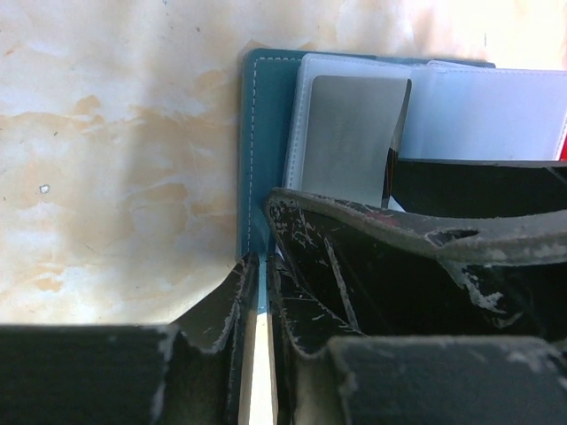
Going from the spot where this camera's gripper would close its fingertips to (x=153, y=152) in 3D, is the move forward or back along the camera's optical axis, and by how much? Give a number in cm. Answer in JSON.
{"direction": "back", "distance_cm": 3.1}

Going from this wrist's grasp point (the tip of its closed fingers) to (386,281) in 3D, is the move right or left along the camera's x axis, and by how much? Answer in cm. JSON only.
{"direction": "right", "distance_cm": 3.5}

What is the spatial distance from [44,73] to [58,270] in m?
0.06

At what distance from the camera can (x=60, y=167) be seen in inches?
4.07

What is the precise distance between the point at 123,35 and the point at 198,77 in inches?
0.98

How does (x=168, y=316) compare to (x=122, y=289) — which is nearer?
(x=168, y=316)

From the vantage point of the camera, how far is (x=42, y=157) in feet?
0.33

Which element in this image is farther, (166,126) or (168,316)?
(166,126)

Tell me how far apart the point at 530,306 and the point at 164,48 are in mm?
110

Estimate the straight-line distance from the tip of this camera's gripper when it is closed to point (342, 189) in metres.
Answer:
0.05

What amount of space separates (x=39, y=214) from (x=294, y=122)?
8.8 cm

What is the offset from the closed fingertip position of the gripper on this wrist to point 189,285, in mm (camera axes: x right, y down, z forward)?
(-25, 8, -8)

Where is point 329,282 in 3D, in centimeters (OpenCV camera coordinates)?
(1.3, 2.1, 11.5)

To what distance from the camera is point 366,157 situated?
0.16 m

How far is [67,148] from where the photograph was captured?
10.3cm

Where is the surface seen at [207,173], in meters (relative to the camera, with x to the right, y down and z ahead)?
(-0.026, -0.013, 0.132)

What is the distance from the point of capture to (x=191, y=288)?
0.465 feet

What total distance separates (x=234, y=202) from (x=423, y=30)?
0.387 ft

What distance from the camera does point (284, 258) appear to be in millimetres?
136

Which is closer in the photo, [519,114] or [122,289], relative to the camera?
[122,289]

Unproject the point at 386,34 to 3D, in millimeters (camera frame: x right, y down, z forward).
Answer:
(43, -74, 163)

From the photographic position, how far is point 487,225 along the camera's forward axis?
2.90 inches

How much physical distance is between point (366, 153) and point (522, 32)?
14.2 centimetres

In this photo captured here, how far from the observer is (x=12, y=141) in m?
0.10

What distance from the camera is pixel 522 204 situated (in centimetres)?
14.0

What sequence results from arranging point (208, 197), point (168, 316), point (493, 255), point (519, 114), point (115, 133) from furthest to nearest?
1. point (519, 114)
2. point (208, 197)
3. point (115, 133)
4. point (168, 316)
5. point (493, 255)

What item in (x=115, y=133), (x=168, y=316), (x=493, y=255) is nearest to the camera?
(x=493, y=255)
